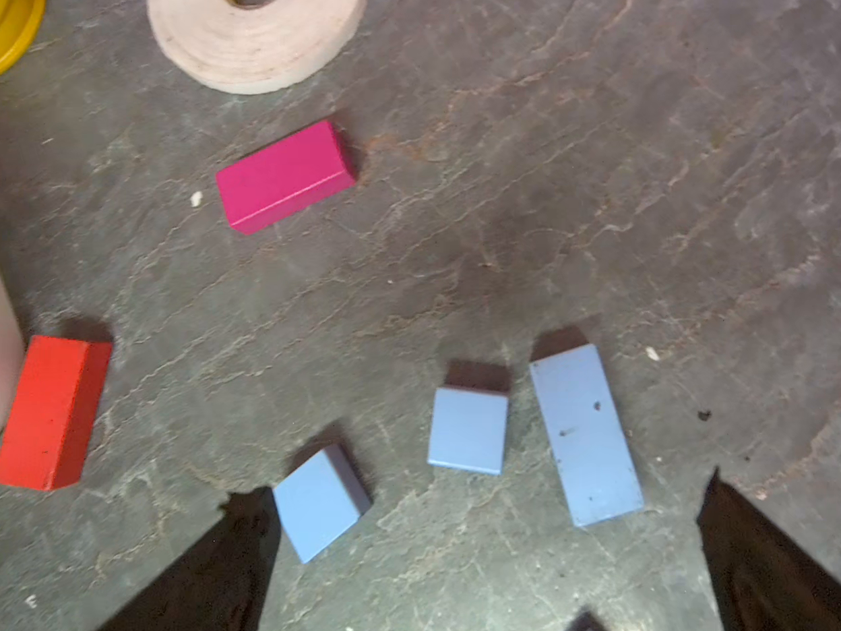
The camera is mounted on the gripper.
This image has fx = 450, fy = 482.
To stack the tilted blue block at pixel column 323, row 503 on top of the small blue block at pixel column 465, row 431, which way across the picture must the tilted blue block at pixel column 323, row 503 be moved, right or left?
[A] right
[B] left
-> [A]
Putting the tilted blue block at pixel column 323, row 503 into the spot the long blue block at pixel column 585, row 433 currently occupies means moving it which way in the image, left or right?
[A] right
[B] left
-> [A]
